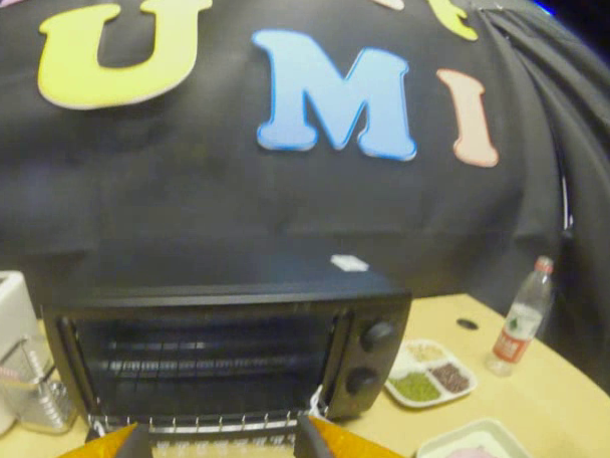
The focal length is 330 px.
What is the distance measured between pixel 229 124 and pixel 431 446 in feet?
2.09

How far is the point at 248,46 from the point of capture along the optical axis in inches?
20.83

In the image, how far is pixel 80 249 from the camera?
0.48m

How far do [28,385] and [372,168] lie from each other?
27.64 inches

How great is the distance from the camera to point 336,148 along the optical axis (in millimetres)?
625

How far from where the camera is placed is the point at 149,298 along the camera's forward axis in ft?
0.79

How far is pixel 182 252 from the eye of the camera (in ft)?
1.23

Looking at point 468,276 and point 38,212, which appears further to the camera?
point 468,276

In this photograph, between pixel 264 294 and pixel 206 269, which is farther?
pixel 206 269

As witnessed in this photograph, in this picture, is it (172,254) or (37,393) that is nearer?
(37,393)

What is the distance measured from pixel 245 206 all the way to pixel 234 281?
31.4cm

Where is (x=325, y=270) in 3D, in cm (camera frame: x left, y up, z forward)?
(-2.3, -5.0, 34.6)

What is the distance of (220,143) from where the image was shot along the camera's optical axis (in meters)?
0.55

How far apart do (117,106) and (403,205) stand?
609mm

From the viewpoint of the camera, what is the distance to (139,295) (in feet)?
0.79

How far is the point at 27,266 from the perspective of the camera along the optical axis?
0.44m

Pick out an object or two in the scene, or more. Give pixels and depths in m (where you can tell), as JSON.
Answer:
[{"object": "black electric oven", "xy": [223, 338], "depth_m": 0.373}, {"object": "wire holder", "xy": [38, 401]}]

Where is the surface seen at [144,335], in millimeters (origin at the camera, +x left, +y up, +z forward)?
(200, -152, 348)
